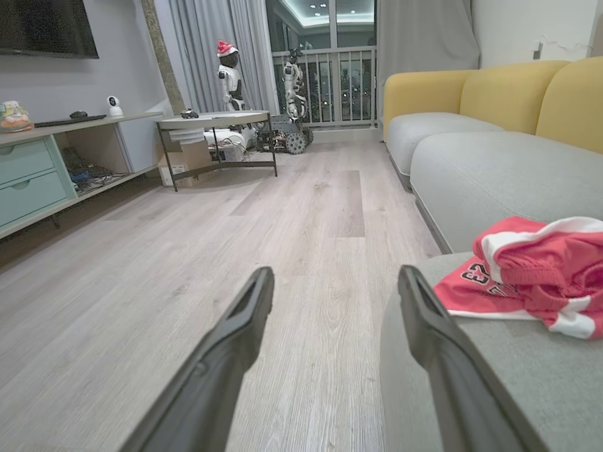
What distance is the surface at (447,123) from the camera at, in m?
1.772 meters
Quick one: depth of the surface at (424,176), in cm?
132.1 centimeters
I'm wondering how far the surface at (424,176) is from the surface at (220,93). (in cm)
276.5 centimeters
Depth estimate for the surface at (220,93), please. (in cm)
339.9 centimeters
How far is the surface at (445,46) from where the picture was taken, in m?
2.973 meters
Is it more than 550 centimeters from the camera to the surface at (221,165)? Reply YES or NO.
NO
